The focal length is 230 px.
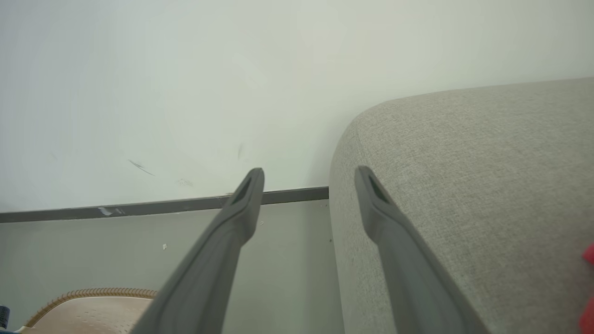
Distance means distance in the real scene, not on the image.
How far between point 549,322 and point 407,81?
1.263ft

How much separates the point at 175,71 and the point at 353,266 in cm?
41.3

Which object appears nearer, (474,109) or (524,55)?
(474,109)

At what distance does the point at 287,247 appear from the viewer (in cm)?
52.5

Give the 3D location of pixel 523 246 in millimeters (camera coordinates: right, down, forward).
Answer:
(129, 48, 127)

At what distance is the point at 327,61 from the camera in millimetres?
384

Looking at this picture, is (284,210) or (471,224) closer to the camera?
(471,224)

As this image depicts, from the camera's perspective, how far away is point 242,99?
0.43 m

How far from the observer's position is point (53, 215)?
66.3 cm

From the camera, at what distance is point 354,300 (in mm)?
201

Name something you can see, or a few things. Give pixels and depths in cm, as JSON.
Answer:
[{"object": "pale wall", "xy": [232, 69], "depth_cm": 39.5}, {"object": "dark skirting strip", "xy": [163, 206], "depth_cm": 63.1}]

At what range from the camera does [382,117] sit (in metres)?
0.28

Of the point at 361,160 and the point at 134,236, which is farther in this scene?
the point at 134,236

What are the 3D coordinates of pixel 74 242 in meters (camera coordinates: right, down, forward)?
(-0.616, 0.216, 0.602)

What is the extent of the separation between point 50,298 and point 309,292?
592 mm

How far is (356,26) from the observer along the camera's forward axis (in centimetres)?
34.9

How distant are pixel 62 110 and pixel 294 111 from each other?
0.47m

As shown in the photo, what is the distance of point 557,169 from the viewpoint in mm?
154
